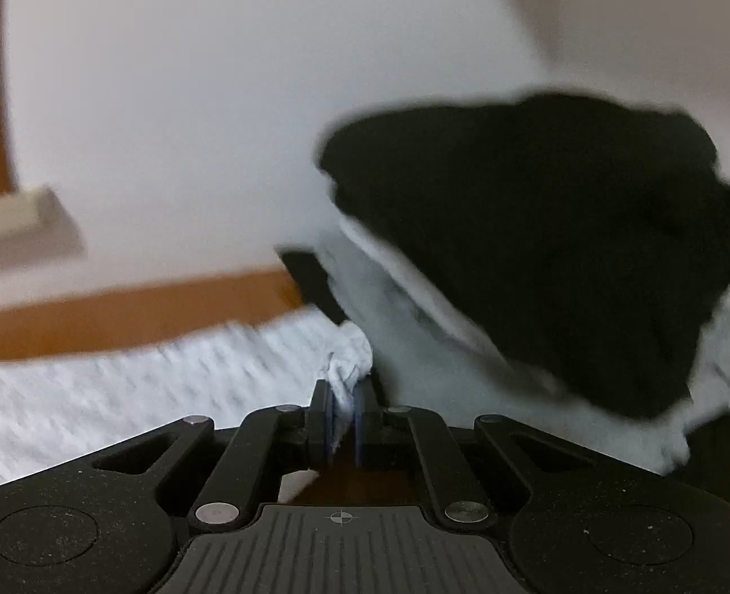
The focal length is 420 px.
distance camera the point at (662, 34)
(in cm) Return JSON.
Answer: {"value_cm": 28.4}
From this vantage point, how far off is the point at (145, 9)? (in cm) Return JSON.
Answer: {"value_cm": 25.3}
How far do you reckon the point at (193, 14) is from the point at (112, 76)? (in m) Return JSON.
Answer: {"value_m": 0.083}
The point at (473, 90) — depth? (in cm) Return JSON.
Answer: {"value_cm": 39.8}
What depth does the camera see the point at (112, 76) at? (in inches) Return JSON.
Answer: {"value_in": 10.5}
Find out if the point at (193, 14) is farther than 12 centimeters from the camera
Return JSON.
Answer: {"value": true}
